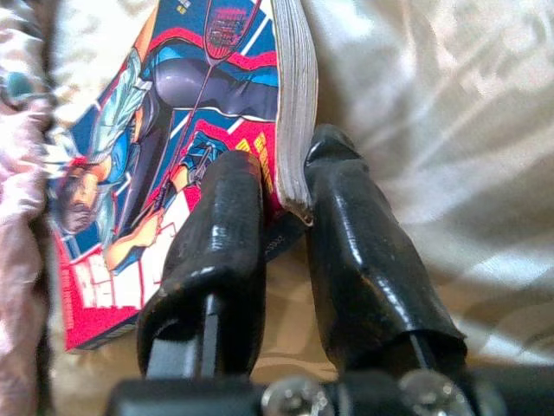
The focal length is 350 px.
[request] Compute the depth of the spot at (x=22, y=318) in camera coordinates. I need it in centimetres.
[reply] Roughly 23.2 cm.
[request] Checking: how far is the spot at (x=433, y=259) from the spot at (x=308, y=161)? I need it in centimetres.
[reply] Roughly 5.1 cm.
[request] What's the z-distance of the spot at (x=522, y=68) from the camera? I need it in centimetres.
[reply] Roughly 9.6 cm.
